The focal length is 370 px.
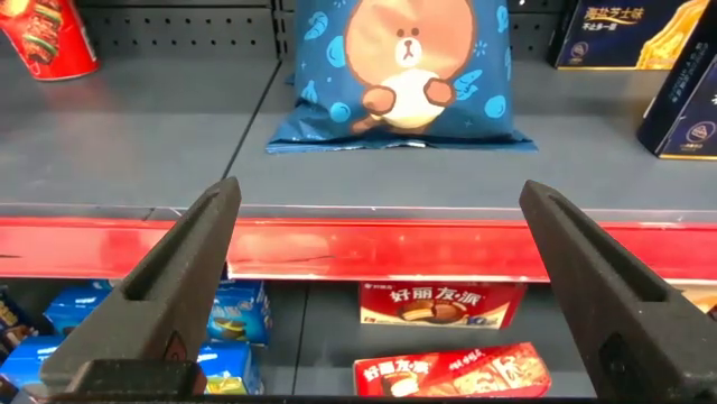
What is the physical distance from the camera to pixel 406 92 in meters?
0.25

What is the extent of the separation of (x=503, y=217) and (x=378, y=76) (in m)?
0.13

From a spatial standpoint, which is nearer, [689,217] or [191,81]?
[689,217]

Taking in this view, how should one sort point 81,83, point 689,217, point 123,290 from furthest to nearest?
point 81,83 → point 689,217 → point 123,290

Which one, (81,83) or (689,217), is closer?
(689,217)

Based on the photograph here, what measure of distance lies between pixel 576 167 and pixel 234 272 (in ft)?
0.85

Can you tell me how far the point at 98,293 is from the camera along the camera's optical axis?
1.714 feet

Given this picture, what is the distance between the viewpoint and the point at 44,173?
0.26 meters

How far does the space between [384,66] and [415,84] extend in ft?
0.08

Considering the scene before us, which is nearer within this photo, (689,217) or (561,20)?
(689,217)

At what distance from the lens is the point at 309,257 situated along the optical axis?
236mm

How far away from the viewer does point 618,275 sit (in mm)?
83

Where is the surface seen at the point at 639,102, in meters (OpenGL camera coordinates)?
(0.281, 0.097, -0.357)

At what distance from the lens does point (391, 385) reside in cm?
44.7

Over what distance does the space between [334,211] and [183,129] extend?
0.564ft

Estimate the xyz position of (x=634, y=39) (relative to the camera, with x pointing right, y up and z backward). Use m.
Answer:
(0.312, 0.180, -0.402)

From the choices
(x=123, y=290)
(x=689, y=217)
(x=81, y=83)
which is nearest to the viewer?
(x=123, y=290)

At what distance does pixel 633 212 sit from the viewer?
0.23 metres

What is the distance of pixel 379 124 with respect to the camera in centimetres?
26.6

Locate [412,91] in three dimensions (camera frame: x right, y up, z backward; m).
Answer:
(0.039, 0.075, -0.252)

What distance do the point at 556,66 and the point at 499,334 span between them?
0.43m

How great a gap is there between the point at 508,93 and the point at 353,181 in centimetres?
13.5

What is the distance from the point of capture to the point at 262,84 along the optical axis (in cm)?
39.1
